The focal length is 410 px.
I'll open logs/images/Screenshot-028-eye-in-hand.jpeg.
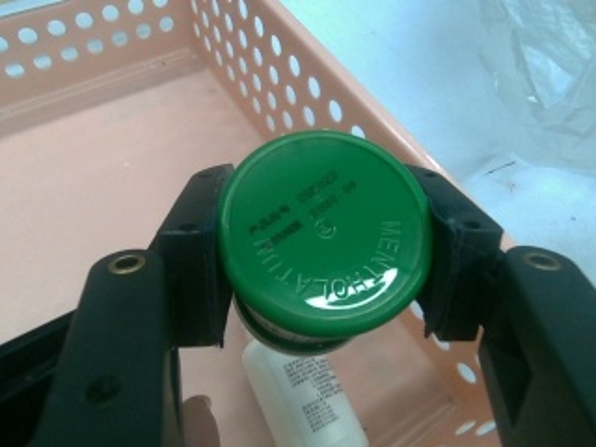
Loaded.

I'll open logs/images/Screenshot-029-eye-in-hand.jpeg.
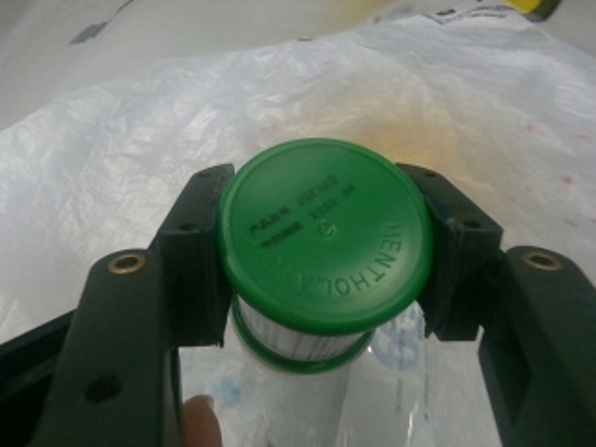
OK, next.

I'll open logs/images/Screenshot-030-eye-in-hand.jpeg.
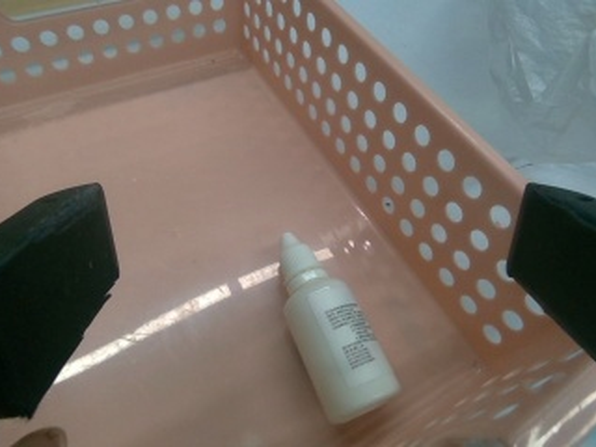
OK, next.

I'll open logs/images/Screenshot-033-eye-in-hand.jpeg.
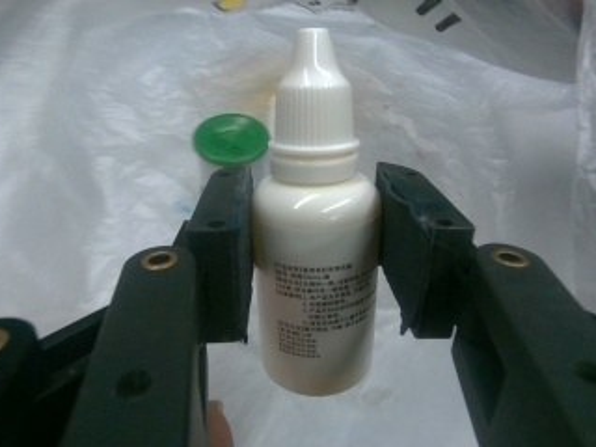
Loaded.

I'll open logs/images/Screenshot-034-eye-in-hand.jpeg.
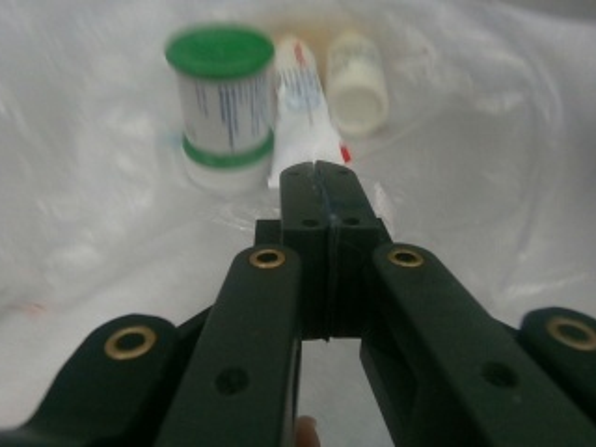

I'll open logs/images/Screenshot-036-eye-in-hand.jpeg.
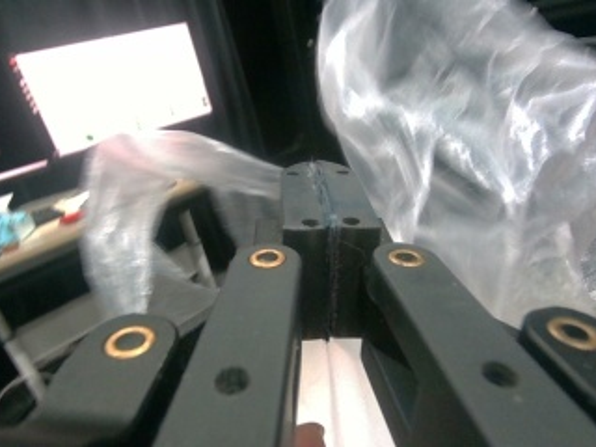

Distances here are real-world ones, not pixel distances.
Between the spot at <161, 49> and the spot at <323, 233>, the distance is one hundred sixty-five centimetres.
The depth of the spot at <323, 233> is nine centimetres.
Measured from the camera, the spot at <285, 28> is one hundred forty-nine centimetres away.
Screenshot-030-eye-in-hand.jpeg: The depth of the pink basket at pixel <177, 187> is twenty-three centimetres.
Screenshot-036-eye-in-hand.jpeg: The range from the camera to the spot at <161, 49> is one hundred fifty-one centimetres.
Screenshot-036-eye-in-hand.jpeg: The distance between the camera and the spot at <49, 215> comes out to one hundred twenty-three centimetres.
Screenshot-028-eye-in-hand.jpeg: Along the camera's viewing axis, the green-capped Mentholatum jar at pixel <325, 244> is seven centimetres out.
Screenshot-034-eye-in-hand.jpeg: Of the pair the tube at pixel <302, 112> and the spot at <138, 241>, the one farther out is the tube at pixel <302, 112>.
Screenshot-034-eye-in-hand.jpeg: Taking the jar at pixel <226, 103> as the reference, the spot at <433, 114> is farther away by six centimetres.
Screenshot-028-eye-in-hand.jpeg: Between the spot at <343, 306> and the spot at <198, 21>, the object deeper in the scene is the spot at <198, 21>.
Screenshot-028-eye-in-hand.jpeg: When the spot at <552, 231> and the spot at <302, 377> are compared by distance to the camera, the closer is the spot at <302, 377>.
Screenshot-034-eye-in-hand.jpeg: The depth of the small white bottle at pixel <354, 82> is twenty-one centimetres.
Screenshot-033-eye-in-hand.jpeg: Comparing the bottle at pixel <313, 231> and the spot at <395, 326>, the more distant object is the spot at <395, 326>.
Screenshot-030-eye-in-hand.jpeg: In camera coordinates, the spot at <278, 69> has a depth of twenty-six centimetres.
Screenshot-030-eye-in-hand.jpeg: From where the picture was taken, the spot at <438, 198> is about seventeen centimetres away.
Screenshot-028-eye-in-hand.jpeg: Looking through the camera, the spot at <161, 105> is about twenty-four centimetres away.
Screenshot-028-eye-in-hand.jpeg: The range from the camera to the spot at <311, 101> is seventeen centimetres.
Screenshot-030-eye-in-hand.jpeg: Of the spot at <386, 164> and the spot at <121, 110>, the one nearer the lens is the spot at <386, 164>.
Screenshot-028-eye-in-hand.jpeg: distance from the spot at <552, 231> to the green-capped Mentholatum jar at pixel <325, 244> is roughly twenty centimetres
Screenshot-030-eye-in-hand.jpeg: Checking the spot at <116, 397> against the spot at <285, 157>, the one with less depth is the spot at <116, 397>.
